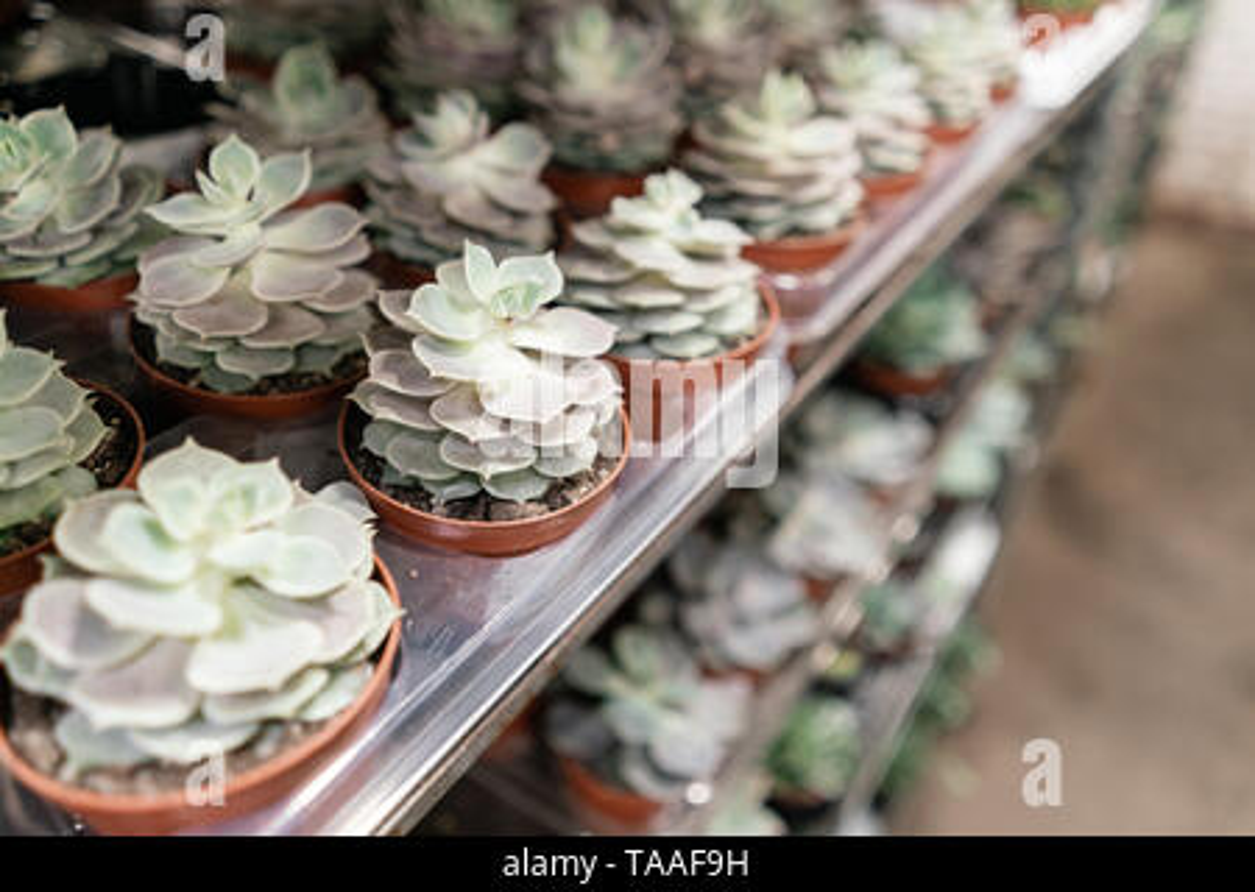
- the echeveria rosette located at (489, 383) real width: 93 millimetres
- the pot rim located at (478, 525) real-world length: 97 millimetres
